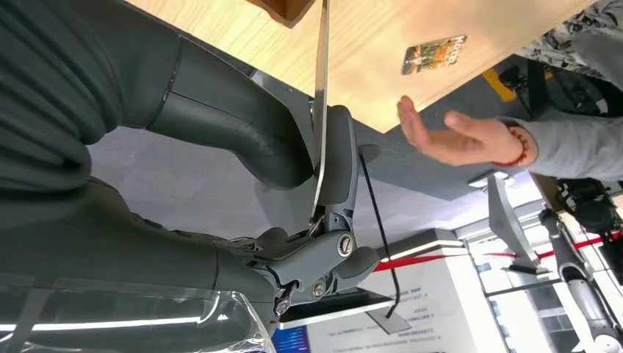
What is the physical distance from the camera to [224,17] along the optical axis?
0.339 metres

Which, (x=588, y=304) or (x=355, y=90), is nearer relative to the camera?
(x=355, y=90)

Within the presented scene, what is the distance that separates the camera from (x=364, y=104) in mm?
523

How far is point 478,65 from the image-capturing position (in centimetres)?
49.4

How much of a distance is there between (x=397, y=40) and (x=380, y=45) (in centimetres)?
2.3

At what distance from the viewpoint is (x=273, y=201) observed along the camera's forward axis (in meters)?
1.264

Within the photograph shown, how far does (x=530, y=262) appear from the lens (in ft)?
10.602

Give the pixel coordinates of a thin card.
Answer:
(322, 89)

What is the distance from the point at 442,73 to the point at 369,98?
11.9cm

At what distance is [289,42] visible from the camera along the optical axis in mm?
384

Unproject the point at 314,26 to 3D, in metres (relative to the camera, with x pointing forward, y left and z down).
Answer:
(0.371, -0.004, -0.181)

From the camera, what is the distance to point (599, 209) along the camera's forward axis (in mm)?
1395

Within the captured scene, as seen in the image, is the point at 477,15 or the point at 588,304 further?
the point at 588,304

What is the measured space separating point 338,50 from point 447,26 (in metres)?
0.146

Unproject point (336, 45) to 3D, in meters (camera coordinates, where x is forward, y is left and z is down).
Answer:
(0.402, -0.032, -0.171)

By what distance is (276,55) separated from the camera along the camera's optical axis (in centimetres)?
39.9

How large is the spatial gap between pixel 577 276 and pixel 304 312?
56.60 inches

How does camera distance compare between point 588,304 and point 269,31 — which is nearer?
point 269,31
